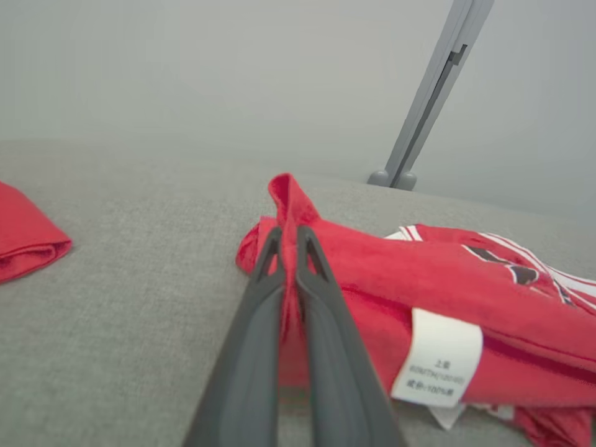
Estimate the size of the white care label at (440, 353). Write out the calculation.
True size ≈ 4.2 cm
Edges: (427, 405), (450, 318)
Size in the image = sqrt((450 - 427)^2 + (405 - 318)^2) = 90 px
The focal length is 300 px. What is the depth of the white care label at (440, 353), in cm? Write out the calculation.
Distance from the camera = focal length * true size / size in the image = 300 * 4.2 / 90 = 14.0 cm
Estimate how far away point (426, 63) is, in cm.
53.1
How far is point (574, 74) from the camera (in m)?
0.531
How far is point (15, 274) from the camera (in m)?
0.184
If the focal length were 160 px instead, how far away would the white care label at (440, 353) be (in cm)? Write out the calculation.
Distance from the camera = focal length * true size / size in the image = 160 * 4.2 / 90 = 7.5 cm
